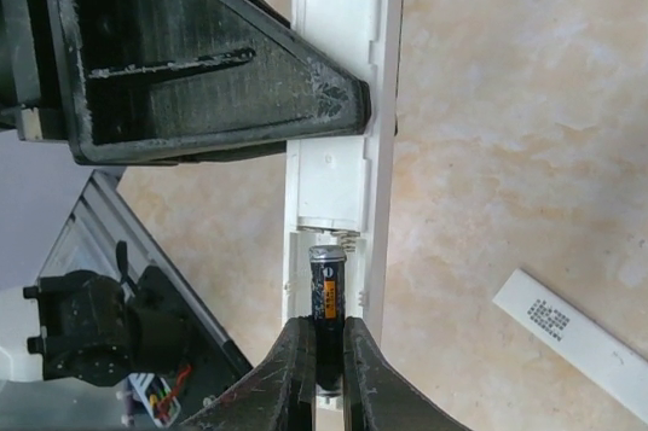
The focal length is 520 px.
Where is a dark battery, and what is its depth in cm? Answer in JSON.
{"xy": [327, 256], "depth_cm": 14.5}
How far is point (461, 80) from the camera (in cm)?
40.6
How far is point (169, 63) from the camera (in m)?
0.148
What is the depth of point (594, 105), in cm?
34.4
